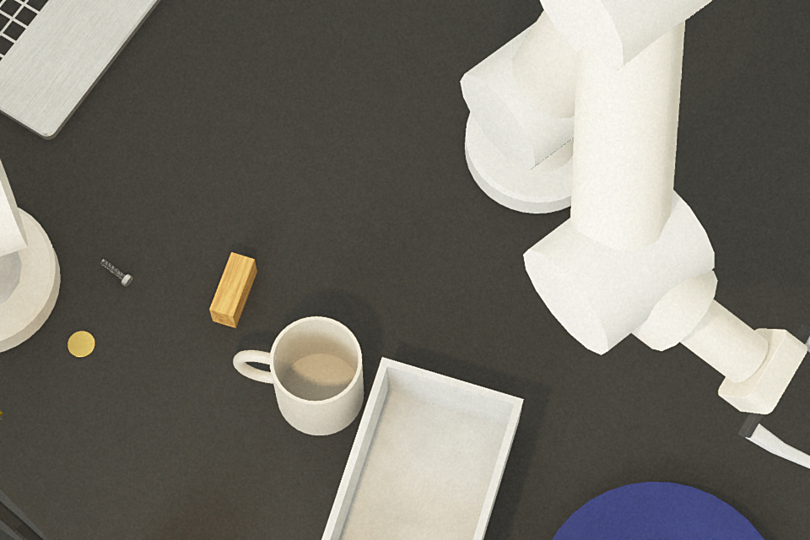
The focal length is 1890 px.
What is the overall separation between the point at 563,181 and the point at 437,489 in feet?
1.020

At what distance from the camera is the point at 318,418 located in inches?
65.42

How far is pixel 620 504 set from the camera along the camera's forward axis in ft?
5.495

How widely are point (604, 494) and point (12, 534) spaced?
514 mm

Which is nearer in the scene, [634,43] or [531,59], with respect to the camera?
[634,43]

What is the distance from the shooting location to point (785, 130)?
182.0 centimetres

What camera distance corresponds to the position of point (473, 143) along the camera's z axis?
1.776 meters

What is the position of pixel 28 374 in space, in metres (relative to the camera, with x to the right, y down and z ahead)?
(-0.345, 0.095, 1.733)

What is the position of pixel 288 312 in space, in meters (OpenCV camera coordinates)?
(-0.108, 0.040, 1.754)

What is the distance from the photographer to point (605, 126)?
1.412 m

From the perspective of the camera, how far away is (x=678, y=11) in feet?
4.453

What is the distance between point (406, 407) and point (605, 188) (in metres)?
0.370

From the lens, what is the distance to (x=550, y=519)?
168.7 centimetres

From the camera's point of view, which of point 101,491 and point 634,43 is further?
point 101,491

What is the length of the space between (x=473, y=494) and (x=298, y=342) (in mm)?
208

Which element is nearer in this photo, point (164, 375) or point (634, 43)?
point (634, 43)

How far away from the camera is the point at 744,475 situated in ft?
5.581
